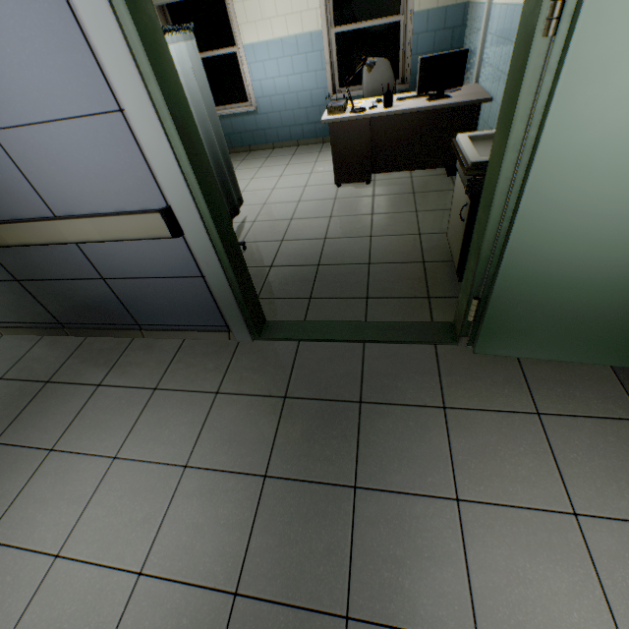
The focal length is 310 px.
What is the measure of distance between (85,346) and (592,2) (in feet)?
11.9

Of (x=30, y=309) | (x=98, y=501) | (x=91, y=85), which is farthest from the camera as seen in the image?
(x=30, y=309)

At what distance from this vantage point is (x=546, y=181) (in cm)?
130

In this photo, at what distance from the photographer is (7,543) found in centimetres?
171

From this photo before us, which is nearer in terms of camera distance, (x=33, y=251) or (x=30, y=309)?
(x=33, y=251)

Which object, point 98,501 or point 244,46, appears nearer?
point 98,501

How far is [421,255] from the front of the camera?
9.92ft

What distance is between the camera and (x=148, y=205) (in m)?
1.82

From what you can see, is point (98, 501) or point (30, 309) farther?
point (30, 309)

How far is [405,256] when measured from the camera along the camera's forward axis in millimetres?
3049

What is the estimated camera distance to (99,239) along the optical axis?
1.99 metres

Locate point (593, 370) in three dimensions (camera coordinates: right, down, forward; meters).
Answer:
(1.71, 0.34, 1.93)

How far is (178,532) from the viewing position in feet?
5.33

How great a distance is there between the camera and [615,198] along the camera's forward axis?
4.21ft

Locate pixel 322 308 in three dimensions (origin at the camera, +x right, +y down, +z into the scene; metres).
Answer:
(0.07, -0.05, 2.69)

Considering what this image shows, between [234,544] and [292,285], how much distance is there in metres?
2.02

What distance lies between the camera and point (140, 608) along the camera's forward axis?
56.1 inches

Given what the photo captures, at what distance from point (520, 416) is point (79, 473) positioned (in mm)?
2657

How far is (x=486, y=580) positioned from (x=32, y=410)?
304 centimetres

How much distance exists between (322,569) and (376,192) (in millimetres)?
3970

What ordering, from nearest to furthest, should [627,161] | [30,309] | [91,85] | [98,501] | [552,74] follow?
1. [552,74]
2. [627,161]
3. [91,85]
4. [98,501]
5. [30,309]

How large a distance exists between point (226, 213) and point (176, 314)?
38.5 inches

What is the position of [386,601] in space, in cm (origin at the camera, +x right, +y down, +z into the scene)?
(30, 121, 132)
